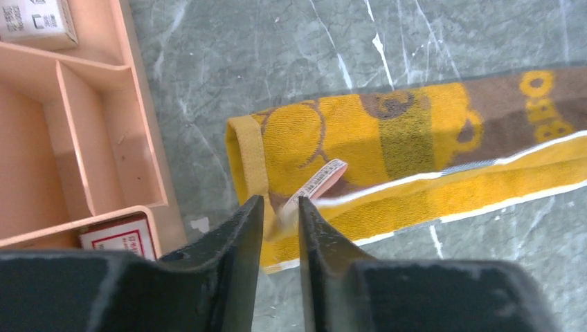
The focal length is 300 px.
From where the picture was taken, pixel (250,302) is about 116 mm away.
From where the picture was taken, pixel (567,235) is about 290 mm away.
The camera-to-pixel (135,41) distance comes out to 197 mm.
